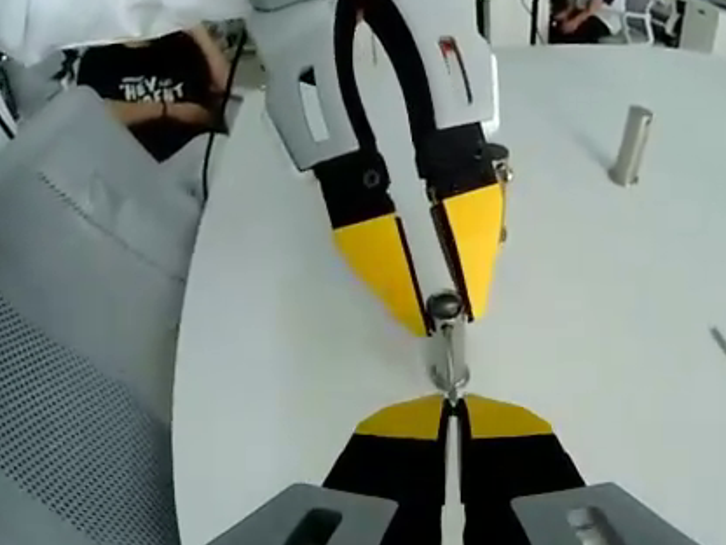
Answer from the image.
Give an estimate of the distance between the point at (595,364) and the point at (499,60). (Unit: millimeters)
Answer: The segment joining the point at (595,364) and the point at (499,60) has a length of 464 millimetres.
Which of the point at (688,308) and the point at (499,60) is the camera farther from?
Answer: Comparing the point at (688,308) with the point at (499,60), the object at greater depth is the point at (499,60).
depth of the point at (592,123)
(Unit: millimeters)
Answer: The distance between the lens and the point at (592,123) is 299 millimetres.
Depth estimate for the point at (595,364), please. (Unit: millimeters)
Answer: The point at (595,364) sits 156 millimetres from the camera.
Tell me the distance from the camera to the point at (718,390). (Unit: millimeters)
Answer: The distance from the camera to the point at (718,390) comes out to 120 millimetres.
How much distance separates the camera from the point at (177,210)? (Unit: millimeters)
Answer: From the lens, the point at (177,210) is about 294 millimetres away.
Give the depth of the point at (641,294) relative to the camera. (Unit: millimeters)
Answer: The camera sees the point at (641,294) at a depth of 173 millimetres.
